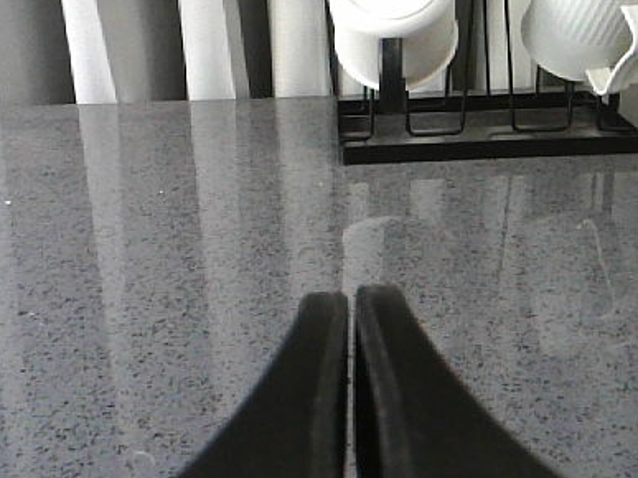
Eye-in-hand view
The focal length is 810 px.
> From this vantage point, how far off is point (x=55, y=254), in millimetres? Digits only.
487
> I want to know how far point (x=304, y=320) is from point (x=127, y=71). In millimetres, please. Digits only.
703
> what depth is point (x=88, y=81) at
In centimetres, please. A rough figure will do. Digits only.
77
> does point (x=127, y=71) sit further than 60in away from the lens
nope
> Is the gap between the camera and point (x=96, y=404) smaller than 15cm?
nope
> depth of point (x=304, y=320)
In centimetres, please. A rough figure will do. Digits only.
10
